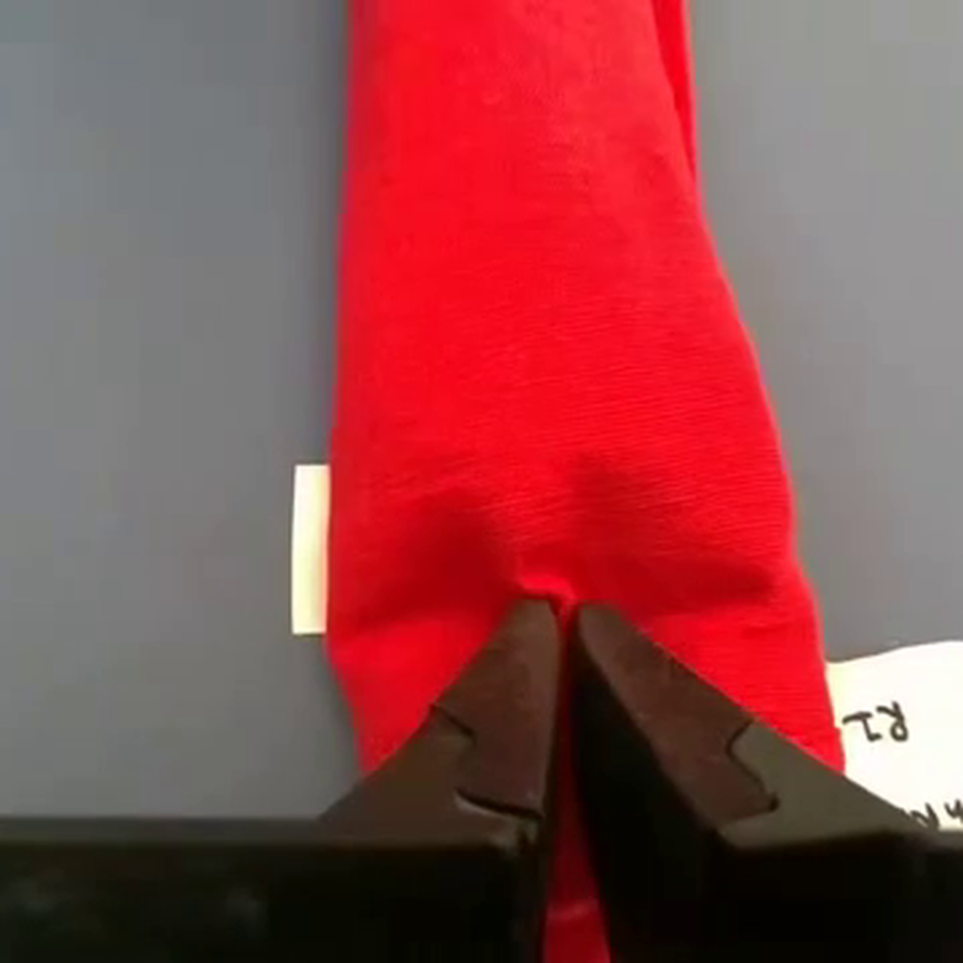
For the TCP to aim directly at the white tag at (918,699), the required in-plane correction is 5.5 cm right and 1.9 cm down.
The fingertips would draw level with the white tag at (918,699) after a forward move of 1.5 cm.
